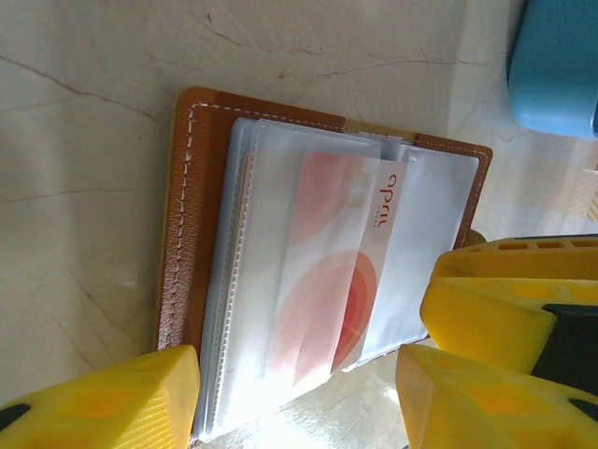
depth order the spot at pixel (396, 73) vs the spot at pixel (94, 152) - farther	The spot at pixel (396, 73).
d(the card holder at (183, 233), the spot at pixel (396, 73))	3.9 inches.
the card holder at (183, 233) depth (from camera)	3.4 inches.
the spot at pixel (210, 75) depth estimate	3.4 inches.
sensor-to-spot at pixel (407, 108) distance	5.8 inches.
